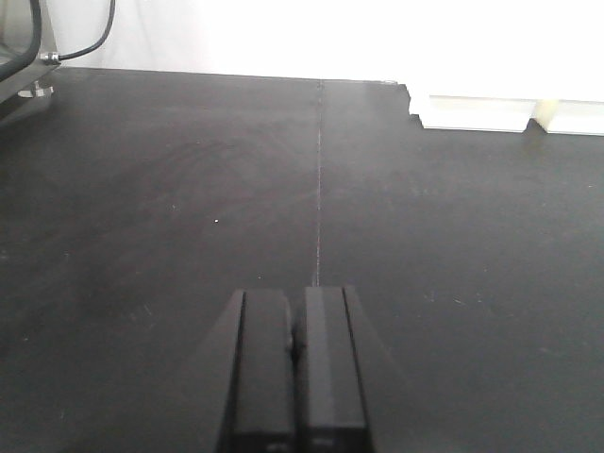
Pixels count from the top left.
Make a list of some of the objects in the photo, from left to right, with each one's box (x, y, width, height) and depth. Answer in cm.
gray metal machine: [0, 0, 59, 102], 61.3 cm
white box: [534, 100, 70, 35], 58.8 cm

